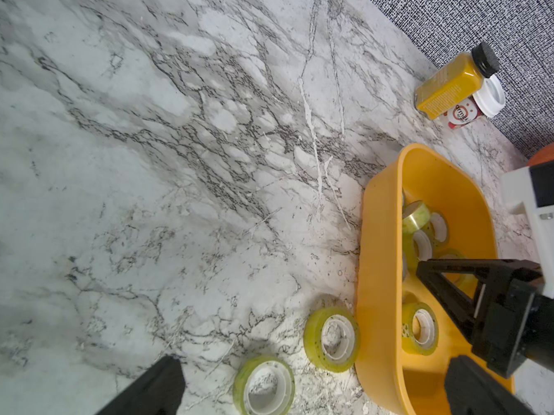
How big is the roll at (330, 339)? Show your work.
Actual size ≈ 4.9 cm
Edge pixels: (303, 339), (360, 339)
Size in the image = 360 − 303 = 57 px
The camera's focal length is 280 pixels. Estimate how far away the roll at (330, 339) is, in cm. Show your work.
Depth = focal length × actual size / size in the image = 280 × 4.9 / 57 = 24.1 cm
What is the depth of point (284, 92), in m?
0.29
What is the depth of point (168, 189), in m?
0.20
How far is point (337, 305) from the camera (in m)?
0.25
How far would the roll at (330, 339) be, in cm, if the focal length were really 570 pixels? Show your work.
Depth = focal length × actual size / size in the image = 570 × 4.9 / 57 = 49.0 cm
